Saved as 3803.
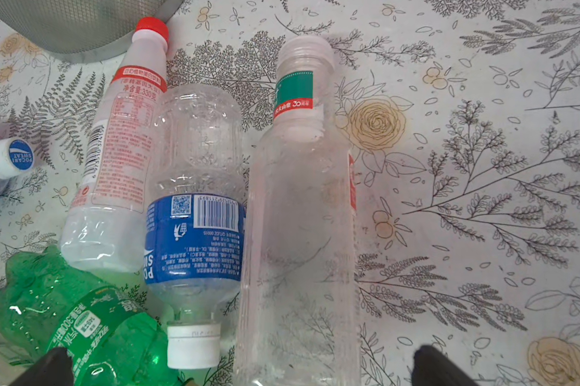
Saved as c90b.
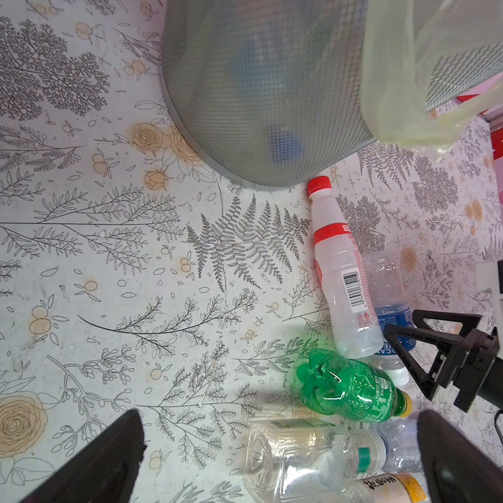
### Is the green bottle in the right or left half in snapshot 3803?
left

